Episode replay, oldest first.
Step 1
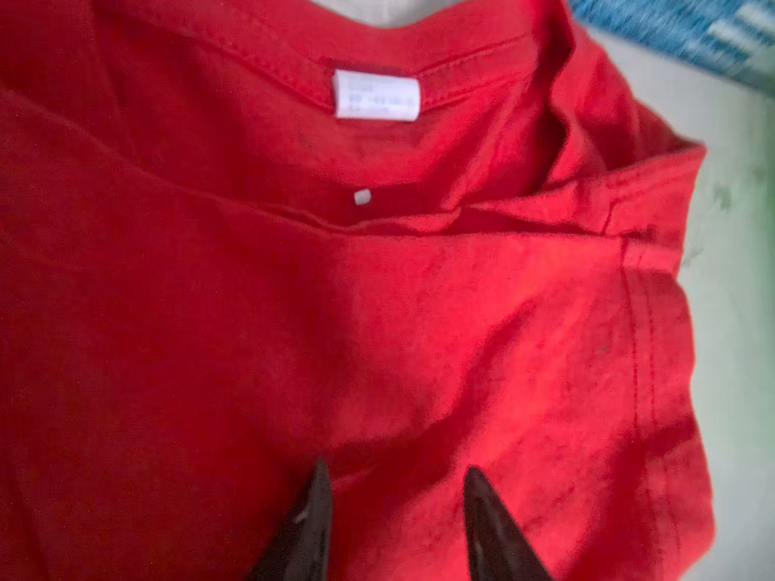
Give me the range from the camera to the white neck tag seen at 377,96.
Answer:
10.8 centimetres
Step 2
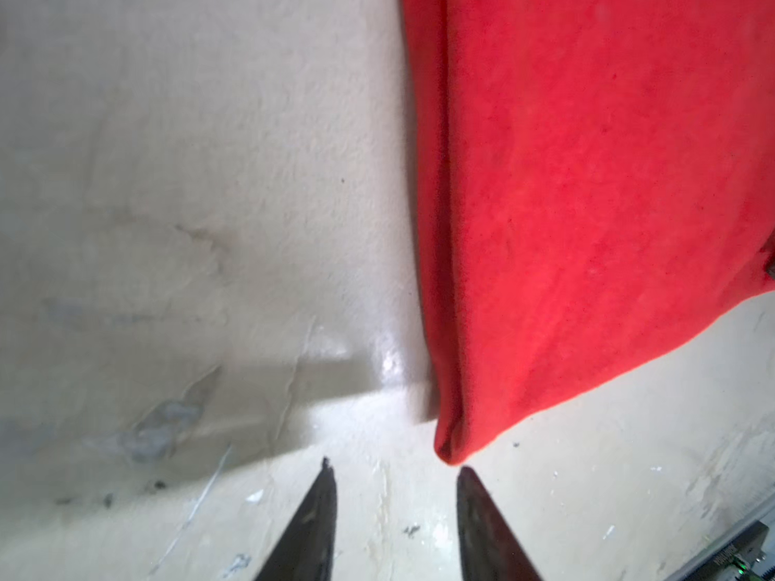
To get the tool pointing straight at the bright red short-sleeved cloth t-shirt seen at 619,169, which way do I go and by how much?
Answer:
7.7 centimetres to the right, 6.7 centimetres up
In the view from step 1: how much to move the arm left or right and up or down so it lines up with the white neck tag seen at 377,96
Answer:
0.5 centimetres to the left, 8.8 centimetres up
